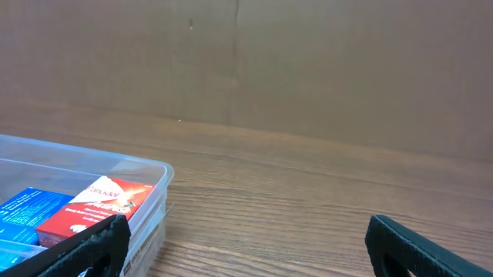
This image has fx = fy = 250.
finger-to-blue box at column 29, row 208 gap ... 31.8 centimeters
